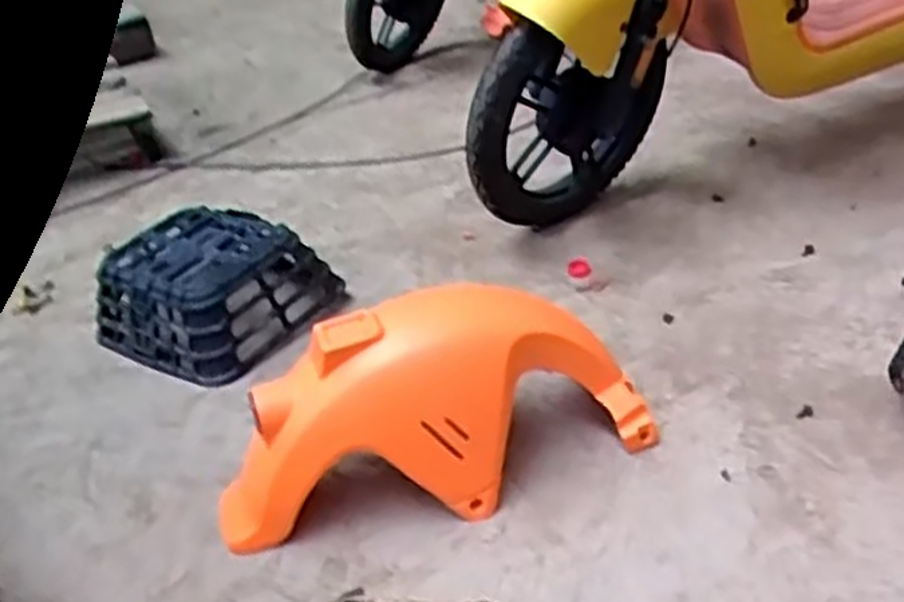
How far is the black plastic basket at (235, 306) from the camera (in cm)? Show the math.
Endpoints: (97, 292), (346, 292)
Physical size: about 35.9 cm
Apparent size = 346 - 97 = 249 px
Focal length: about 950 px
Distance from the camera = focal length * physical size / apparent size = 950 * 35.9 / 249 = 137.0 cm
